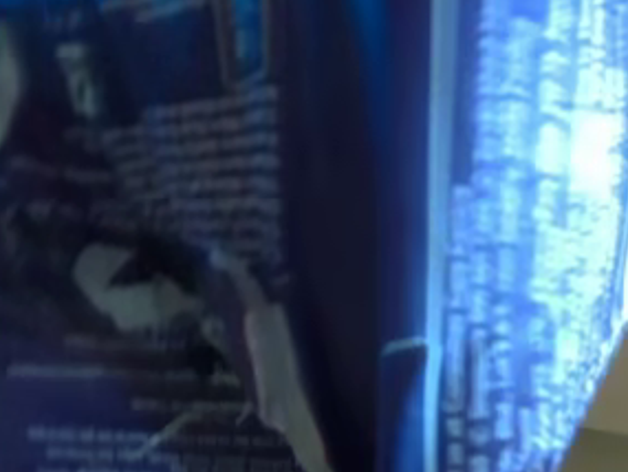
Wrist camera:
- more distant: the point at (91, 296) or the point at (342, 303): The point at (91, 296).
- the point at (446, 120) depth value: 6 cm.
- estimated depth of the point at (399, 409): 6 cm.
- the point at (613, 124) distance from viewpoint: 6 cm.
- Euclidean the point at (556, 252)–the point at (342, 303): 2 cm.
- real distance the point at (399, 409) to the point at (91, 296): 6 cm.
- the point at (556, 252) z-depth: 6 cm.
- distance from camera to the point at (474, 265): 6 cm.
